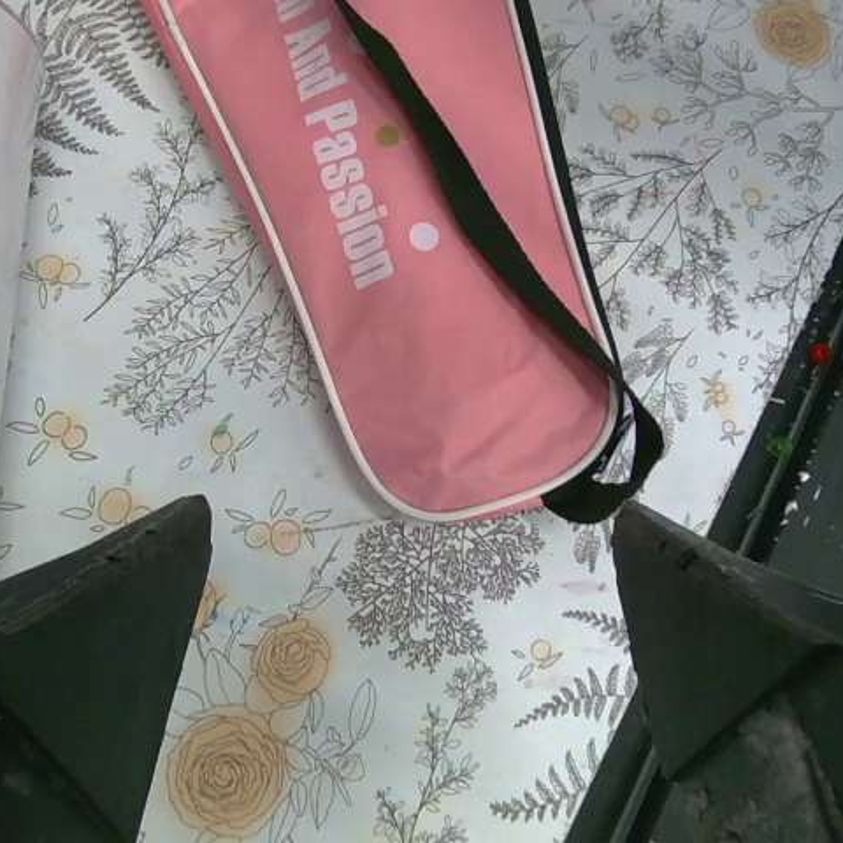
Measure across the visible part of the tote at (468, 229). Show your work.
Actual size: about 11.0 cm
Opposite edges: (287, 286), (571, 198)
Size in pixels = sqrt((571 - 287)^2 + (286 - 198)^2) = 297 px
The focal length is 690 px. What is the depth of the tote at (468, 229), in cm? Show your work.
Distance = focal length * actual size / size in pixels = 690 * 11.0 / 297 = 25.6 cm
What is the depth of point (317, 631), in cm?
24.1
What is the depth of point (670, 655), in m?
0.113
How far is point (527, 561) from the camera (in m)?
0.257
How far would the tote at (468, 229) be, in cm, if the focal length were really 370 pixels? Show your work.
Distance = focal length * actual size / size in pixels = 370 * 11.0 / 297 = 13.7 cm
